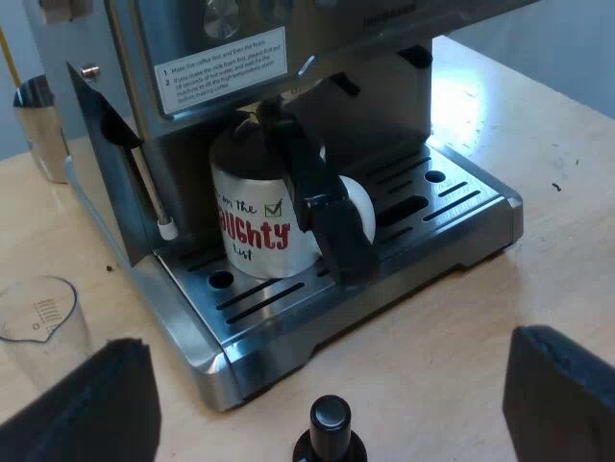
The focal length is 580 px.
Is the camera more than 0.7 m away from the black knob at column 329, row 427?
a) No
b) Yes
a
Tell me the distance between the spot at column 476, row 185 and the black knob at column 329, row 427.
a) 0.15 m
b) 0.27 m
b
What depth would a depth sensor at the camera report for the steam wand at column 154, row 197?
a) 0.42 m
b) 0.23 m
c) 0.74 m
a
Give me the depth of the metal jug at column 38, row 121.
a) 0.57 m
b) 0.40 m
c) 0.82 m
a
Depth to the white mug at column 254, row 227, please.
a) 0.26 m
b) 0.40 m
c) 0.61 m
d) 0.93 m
b
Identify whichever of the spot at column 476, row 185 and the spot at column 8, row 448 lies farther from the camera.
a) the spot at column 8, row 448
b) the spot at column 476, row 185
b
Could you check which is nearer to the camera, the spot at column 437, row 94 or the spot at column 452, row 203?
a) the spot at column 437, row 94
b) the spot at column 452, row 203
b
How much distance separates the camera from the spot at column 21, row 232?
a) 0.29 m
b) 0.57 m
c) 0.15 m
b
